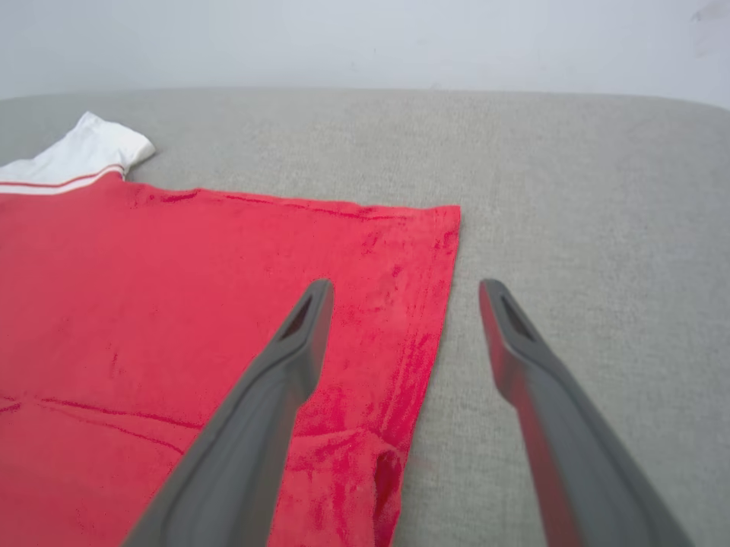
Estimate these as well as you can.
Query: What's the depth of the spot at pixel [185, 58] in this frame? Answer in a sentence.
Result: The spot at pixel [185, 58] appears at a camera distance of 64.1 cm.
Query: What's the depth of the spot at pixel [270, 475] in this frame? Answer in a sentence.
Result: The spot at pixel [270, 475] appears at a camera distance of 6.9 cm.
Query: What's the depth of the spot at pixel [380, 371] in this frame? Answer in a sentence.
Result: The spot at pixel [380, 371] appears at a camera distance of 19.7 cm.
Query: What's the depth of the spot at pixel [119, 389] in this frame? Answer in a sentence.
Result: The spot at pixel [119, 389] appears at a camera distance of 21.9 cm.
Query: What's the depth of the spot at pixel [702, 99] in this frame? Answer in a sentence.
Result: The spot at pixel [702, 99] appears at a camera distance of 46.7 cm.
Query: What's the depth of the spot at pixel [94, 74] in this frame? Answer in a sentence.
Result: The spot at pixel [94, 74] appears at a camera distance of 71.9 cm.
